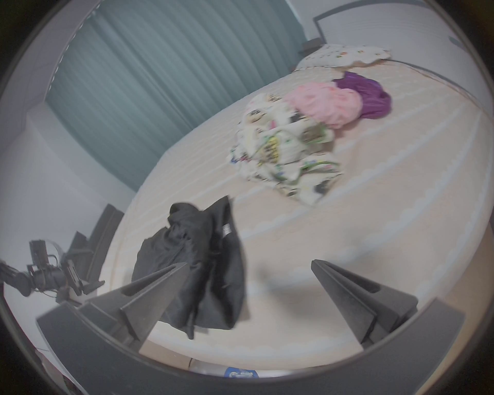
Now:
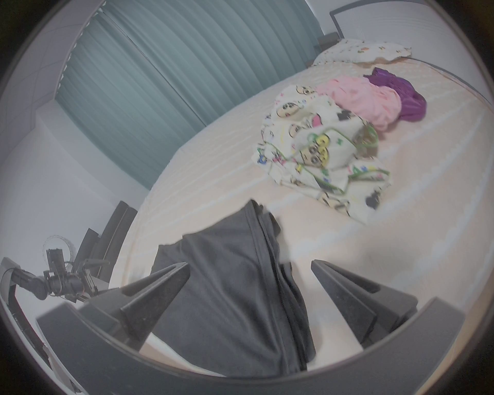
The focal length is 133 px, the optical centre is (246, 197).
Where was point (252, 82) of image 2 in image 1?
[237, 87]
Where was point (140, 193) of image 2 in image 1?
[128, 195]
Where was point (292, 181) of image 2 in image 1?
[255, 176]
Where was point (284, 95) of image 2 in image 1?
[253, 102]
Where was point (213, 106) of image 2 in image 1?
[200, 110]
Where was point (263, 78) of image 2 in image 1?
[249, 83]
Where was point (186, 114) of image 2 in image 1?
[174, 117]
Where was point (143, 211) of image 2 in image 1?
[131, 211]
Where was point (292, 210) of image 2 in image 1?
[255, 200]
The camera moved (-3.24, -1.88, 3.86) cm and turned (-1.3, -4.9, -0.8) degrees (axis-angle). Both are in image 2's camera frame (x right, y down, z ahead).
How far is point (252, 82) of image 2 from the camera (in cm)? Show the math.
Same point in image 1: (237, 87)
Lens distortion: too large to triangulate
Estimated depth ~ 111.0 cm
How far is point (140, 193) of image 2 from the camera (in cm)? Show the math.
Same point in image 1: (128, 195)
Lens distortion: too large to triangulate
Estimated depth ~ 192.2 cm
